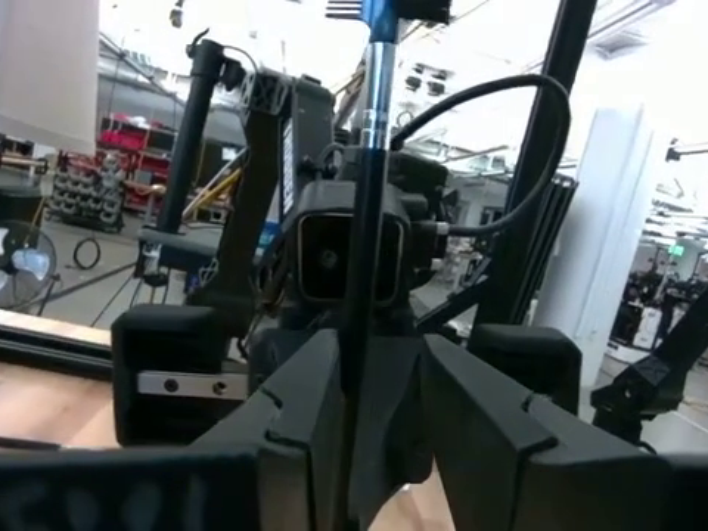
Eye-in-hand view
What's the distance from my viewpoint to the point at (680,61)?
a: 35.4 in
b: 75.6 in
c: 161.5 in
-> c
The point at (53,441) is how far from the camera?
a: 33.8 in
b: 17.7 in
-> b
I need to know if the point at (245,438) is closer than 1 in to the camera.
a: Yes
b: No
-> b
